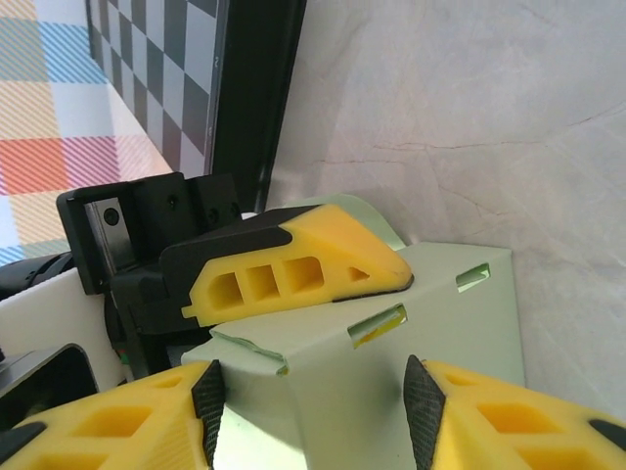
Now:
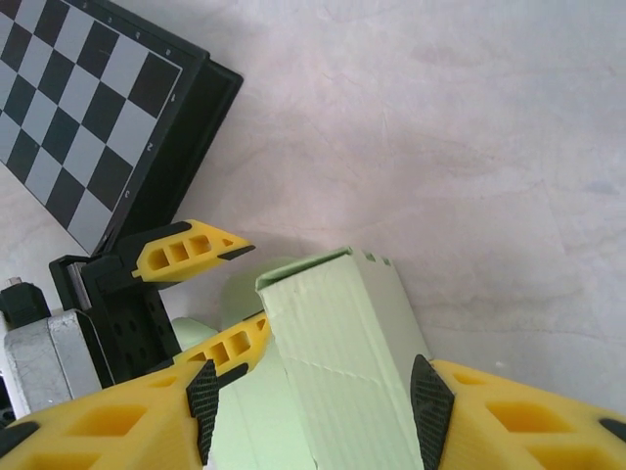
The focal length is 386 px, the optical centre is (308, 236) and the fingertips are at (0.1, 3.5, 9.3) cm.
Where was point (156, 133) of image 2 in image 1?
[218, 40]
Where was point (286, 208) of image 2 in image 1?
[410, 115]
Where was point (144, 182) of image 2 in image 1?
[219, 112]
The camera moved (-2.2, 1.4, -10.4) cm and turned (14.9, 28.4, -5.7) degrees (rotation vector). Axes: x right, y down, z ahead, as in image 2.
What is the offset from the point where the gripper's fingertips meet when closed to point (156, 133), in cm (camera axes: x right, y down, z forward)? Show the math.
Same point in image 1: (218, 40)
Lens distortion: small
Without the rotation = (218, 40) rotated by (-14.9, -28.4, 5.7) degrees = (13, 103)
Parallax in x = 13 − 156 = -143 px
Pixels from centre = 13 − 308 = -295 px
Depth = (focal length × move right − pixels from centre × move ahead) / parallax = (386 × (-2.2) − (-295) × (-10.4)) / (-143) = (-849.2 − 3068) / (-143) = -3917.2 / (-143) = 27.4 cm
Right of the camera = (x − centre x) × depth / focal length = (156 − 308) × 27.4 / 386 = -10.8 cm
Down from the camera = (y − centre y) × depth / focal length = (133 − 236) × 27.4 / 386 = -7.3 cm
From the fingertips = (right, down, depth) − fingertips = (-10.8, -7.3, 27.4) − (0.1, 3.5, 9.3) = (-10.9, -10.8, 18.1) cm
Between the fingers? no
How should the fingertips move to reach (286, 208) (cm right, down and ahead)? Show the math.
Same point in image 1: (410, 115)
Lens distortion: small
Without the rotation = (410, 115) rotated by (-14.9, -28.4, 5.7) degrees = (220, 222)
Parallax in x = 220 − 286 = -66 px
Pixels from centre = 220 − 308 = -88 px
Depth = (focal length × move right − pixels from centre × move ahead) / parallax = (386 × (-2.2) − (-88) × (-10.4)) / (-66) = (-849.2 − 915.2) / (-66) = -1764.4 / (-66) = 26.7 cm
Right of the camera = (x − centre x) × depth / focal length = (286 − 308) × 26.7 / 386 = -1.5 cm
Down from the camera = (y − centre y) × depth / focal length = (208 − 236) × 26.7 / 386 = -1.9 cm
From the fingertips = (right, down, depth) − fingertips = (-1.5, -1.9, 26.7) − (0.1, 3.5, 9.3) = (-1.6, -5.4, 17.4) cm
Between the fingers? no
